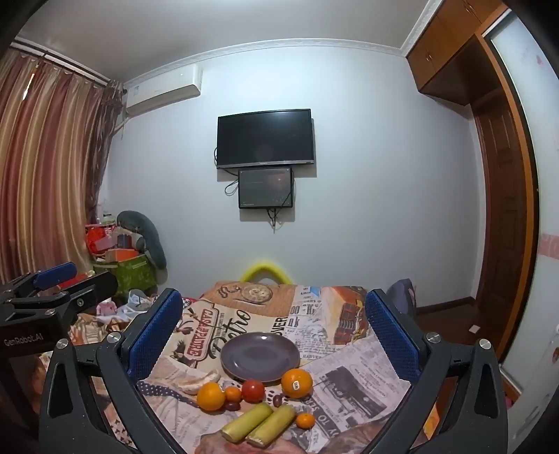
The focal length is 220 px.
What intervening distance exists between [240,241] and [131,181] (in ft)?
4.064

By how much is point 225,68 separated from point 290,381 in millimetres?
2147

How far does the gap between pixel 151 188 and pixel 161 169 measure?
0.197 meters

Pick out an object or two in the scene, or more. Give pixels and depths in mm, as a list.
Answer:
- empty purple plate (260, 356): 475 mm

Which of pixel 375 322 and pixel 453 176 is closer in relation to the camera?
pixel 375 322

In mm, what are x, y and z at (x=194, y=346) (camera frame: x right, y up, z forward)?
(-210, -308, 494)

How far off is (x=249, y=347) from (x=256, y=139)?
53.94 inches

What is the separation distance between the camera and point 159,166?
1.654 m

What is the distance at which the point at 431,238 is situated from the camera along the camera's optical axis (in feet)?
4.740

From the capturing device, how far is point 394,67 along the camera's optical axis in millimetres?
1317

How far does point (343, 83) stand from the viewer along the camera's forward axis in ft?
4.618

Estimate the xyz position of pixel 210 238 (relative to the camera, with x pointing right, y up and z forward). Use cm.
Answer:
(-49.5, -5.5, 165.6)

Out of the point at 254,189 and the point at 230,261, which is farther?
the point at 230,261

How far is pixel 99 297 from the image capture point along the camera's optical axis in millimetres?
198

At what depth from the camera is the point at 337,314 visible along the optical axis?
0.658m

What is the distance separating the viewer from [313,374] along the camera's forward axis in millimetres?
412

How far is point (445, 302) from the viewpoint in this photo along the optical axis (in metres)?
1.476
